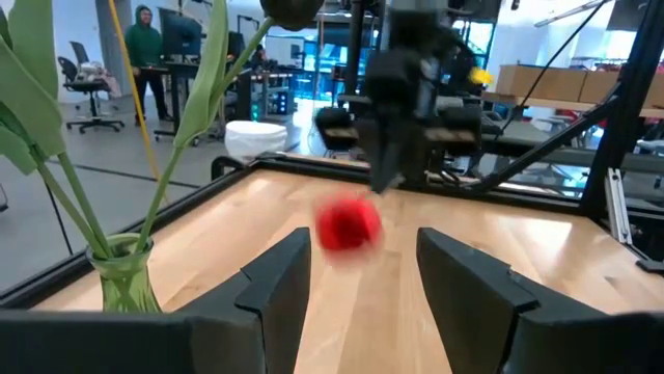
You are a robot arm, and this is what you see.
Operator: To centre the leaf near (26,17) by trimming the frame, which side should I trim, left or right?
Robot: Right
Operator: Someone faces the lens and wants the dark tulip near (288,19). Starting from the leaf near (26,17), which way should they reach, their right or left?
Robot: Left
